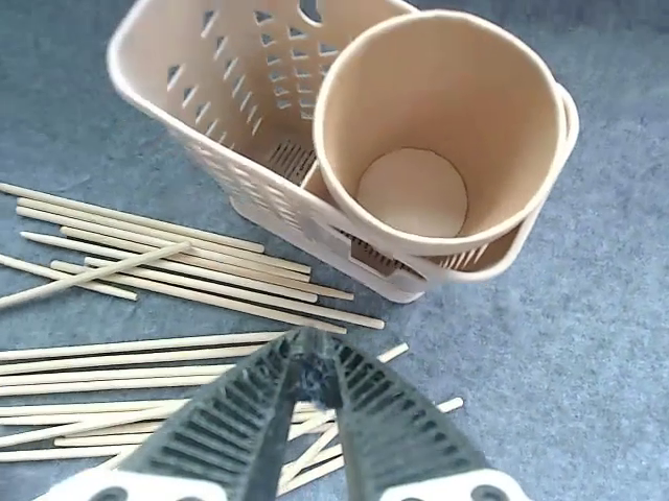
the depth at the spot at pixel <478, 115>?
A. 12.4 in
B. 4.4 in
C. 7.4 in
C.
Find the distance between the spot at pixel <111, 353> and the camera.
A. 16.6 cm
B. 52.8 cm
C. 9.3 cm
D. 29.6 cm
D.
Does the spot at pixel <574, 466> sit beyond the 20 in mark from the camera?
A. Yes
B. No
B.
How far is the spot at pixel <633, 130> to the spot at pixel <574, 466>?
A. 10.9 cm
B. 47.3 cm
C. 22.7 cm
C.
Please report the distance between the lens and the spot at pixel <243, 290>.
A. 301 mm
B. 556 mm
A.
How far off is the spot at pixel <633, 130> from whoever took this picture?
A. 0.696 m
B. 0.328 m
B.
